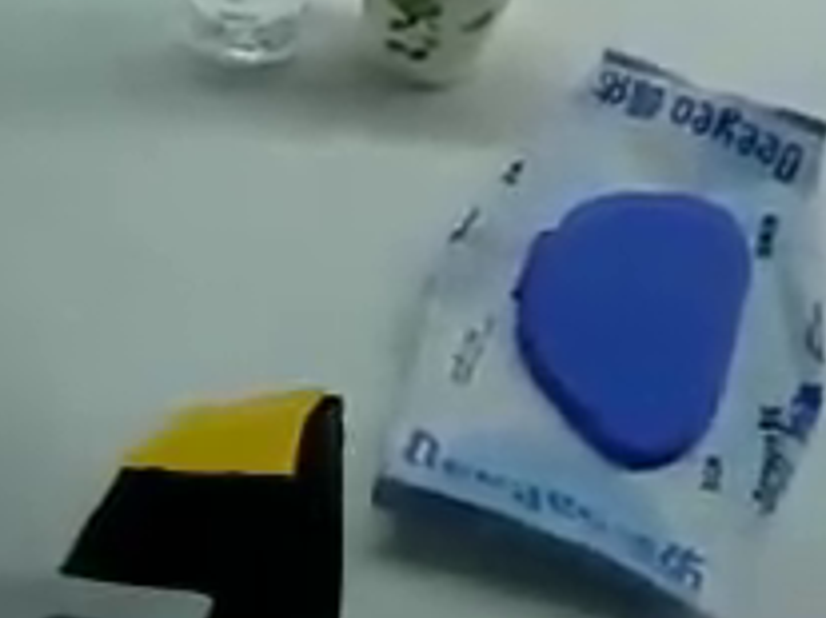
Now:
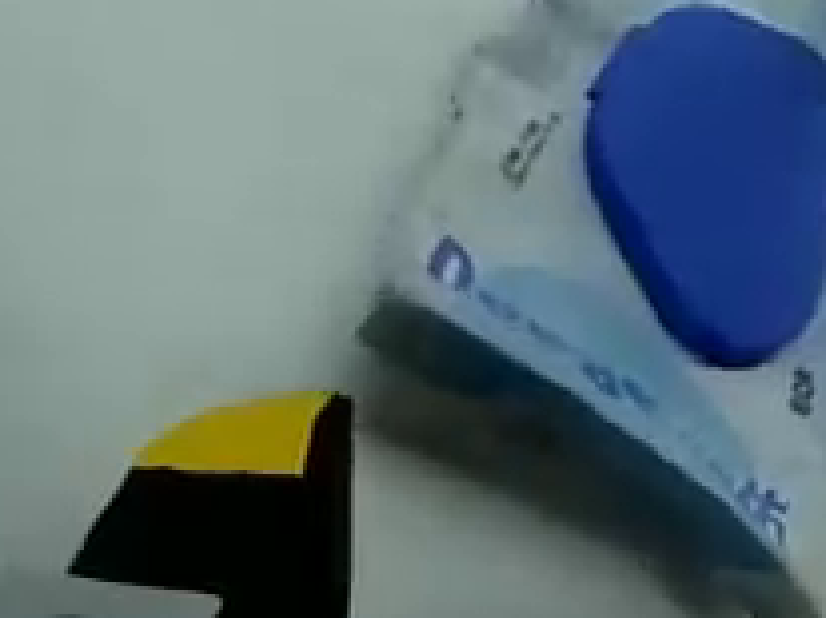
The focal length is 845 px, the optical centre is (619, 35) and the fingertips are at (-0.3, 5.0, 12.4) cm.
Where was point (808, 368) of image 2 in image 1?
[716, 455]
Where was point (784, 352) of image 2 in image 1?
[694, 448]
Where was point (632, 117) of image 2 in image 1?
[549, 304]
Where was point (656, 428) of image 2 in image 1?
[588, 528]
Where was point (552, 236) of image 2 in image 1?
[497, 407]
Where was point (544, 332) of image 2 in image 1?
[495, 478]
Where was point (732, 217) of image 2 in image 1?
[643, 353]
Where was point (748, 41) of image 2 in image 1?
[643, 212]
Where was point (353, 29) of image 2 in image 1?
[317, 271]
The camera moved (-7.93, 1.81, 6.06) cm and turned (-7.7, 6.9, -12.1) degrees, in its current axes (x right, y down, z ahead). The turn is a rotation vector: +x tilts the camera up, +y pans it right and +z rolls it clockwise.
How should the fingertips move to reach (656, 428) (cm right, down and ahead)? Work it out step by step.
In image 1: (588, 528)
Lens distortion: too large to triangulate
Estimated depth ≈ 13.4 cm
Right of the camera ≈ 0.6 cm
Down from the camera ≈ 6.8 cm
From the fingertips = (right, down, depth) - fingertips = (0.6, 6.8, 13.4) - (-0.3, 5.0, 12.4) = (0.9, 1.8, 1.0) cm
If I closed now, would that point be between the fingertips? maybe
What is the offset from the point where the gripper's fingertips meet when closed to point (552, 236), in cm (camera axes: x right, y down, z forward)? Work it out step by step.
In image 1: (497, 407)
Lens distortion: too large to triangulate
Estimated depth ≈ 15.9 cm
Right of the camera = (x - centre x) × depth / focal length = (552 - 619) × 15.9 / 845 = -1.3 cm
Down from the camera = (y - centre y) × depth / focal length = (236 - 35) × 15.9 / 845 = 3.8 cm
From the fingertips = (right, down, depth) - fingertips = (-1.3, 3.8, 15.9) - (-0.3, 5.0, 12.4) = (-1.0, -1.2, 3.5) cm
If I closed now, would that point be between the fingertips? no
